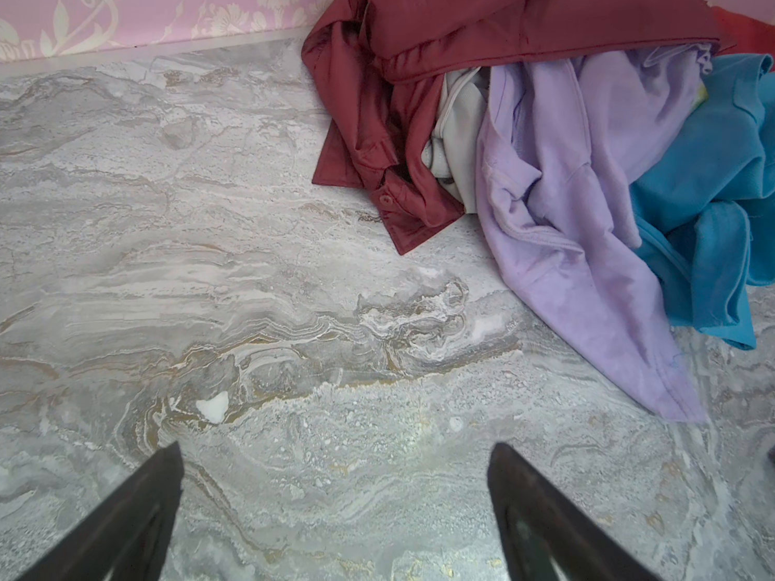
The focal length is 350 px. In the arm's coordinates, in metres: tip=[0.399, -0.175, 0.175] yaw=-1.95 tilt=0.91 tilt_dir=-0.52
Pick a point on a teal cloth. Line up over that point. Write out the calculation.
Teal cloth: pixel (722, 218)
Where the gripper would land: (289, 447)
Gap right in the picture ≈ 0.339 m
Gap up in the picture ≈ 0.158 m
Picture right, in the arm's axes = (cos(yaw), sin(yaw)) = (cos(-1.95), sin(-1.95)) = (-0.370, -0.929)
Picture up, in the arm's axes = (-sin(yaw), cos(yaw)) = (0.929, -0.370)
Move = gap right × picture right + gap up × picture up = 0.339 × (-0.370, -0.929) + 0.158 × (0.929, -0.370) = (0.021, -0.373) m
New position = tip + move = (0.399, -0.175) + (0.021, -0.373) = (0.420, -0.548) m
Length of the move = √(0.021² + (-0.373)²) = 0.374 m
Already lined up (within 0.02 m)? 0.374 ≥ 0.02, so no
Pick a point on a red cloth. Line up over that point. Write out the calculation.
Red cloth: pixel (444, 14)
Where the gripper would land: (289, 447)
Gap right in the picture ≈ 0.097 m
Gap up in the picture ≈ 0.283 m
Picture right, in the arm's axes = (cos(yaw), sin(yaw)) = (cos(-1.95), sin(-1.95)) = (-0.370, -0.929)
Picture up, in the arm's axes = (-sin(yaw), cos(yaw)) = (0.929, -0.370)
Move = gap right × picture right + gap up × picture up = 0.097 × (-0.370, -0.929) + 0.283 × (0.929, -0.370) = (0.227, -0.195) m
New position = tip + move = (0.399, -0.175) + (0.227, -0.195) = (0.626, -0.370) m
Length of the move = √(0.227² + (-0.195)²) = 0.299 m
Already lined up (within 0.02 m)? 0.299 ≥ 0.02, so no
